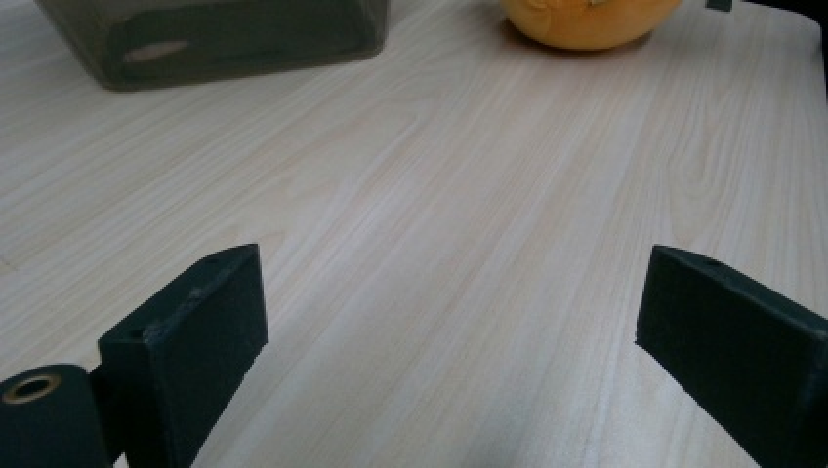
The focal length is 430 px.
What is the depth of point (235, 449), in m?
0.141
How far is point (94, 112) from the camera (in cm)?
25.5
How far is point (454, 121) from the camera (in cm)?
26.1
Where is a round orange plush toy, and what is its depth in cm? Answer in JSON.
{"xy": [579, 24], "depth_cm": 29.0}
